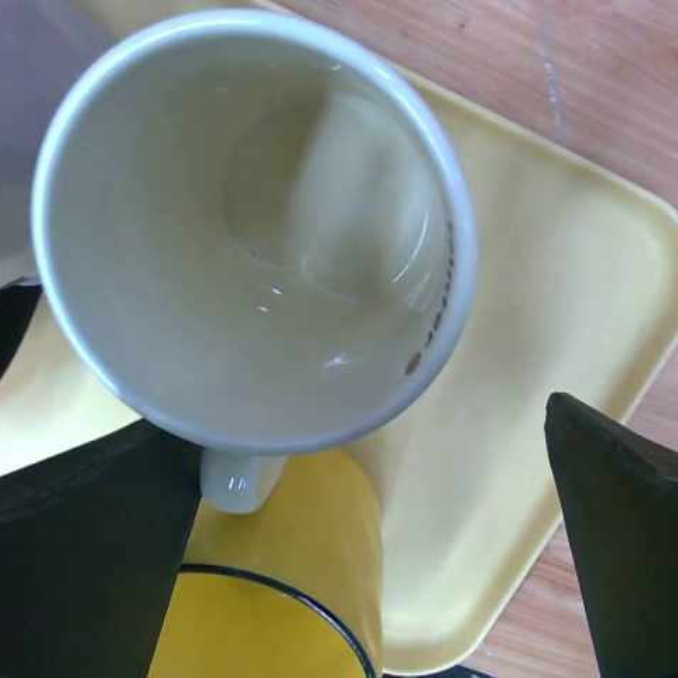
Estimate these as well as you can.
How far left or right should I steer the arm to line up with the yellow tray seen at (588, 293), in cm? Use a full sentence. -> For the fingers to line up with the yellow tray seen at (588, 293), the hand should shift 7.2 centimeters to the right.
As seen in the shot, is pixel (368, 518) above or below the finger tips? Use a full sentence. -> In the shot, pixel (368, 518) is below the finger tips.
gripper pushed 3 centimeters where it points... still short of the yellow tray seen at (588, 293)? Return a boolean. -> True
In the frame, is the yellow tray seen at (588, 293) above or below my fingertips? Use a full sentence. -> In the frame, the yellow tray seen at (588, 293) is above the fingertips.
